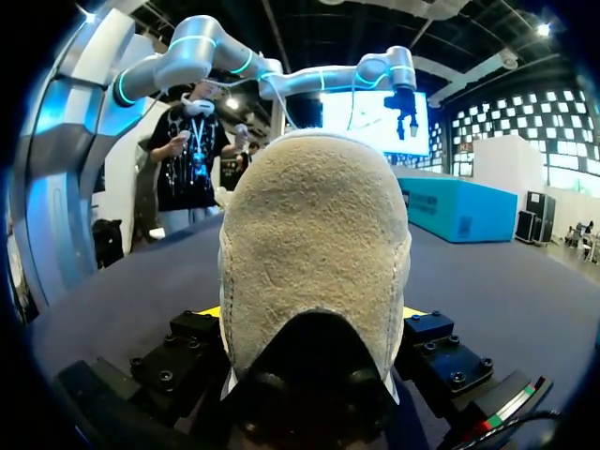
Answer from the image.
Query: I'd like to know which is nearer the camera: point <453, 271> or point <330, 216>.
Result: I'd say point <330, 216>.
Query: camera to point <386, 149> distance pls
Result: 1.577 meters, roughly.
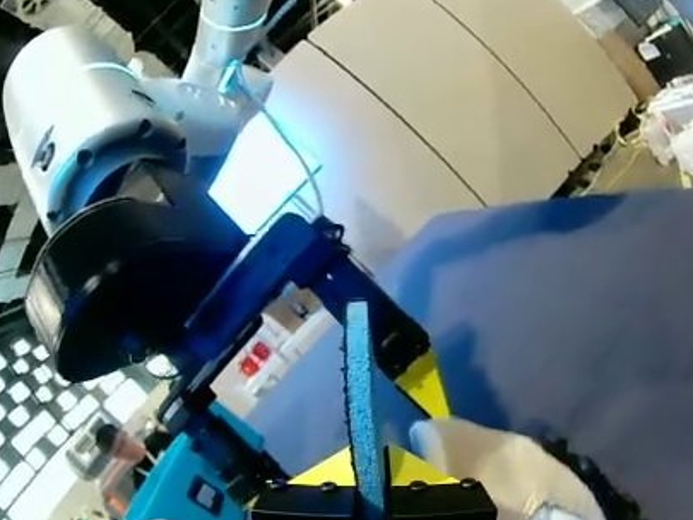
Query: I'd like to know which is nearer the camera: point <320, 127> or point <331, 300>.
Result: I'd say point <331, 300>.
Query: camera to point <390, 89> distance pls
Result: 1.987 meters, roughly.
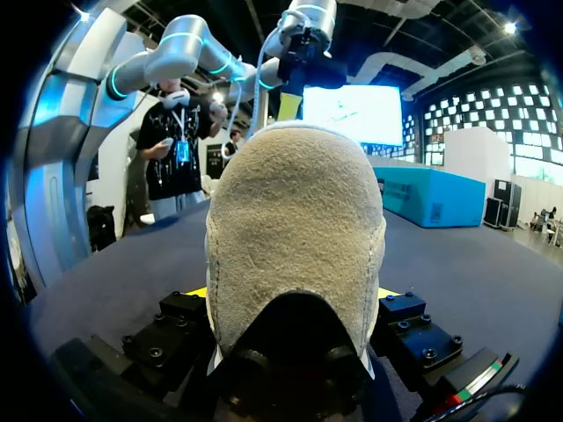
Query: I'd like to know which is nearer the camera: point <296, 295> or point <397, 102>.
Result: I'd say point <296, 295>.
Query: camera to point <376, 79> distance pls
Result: 3.984 meters, roughly.
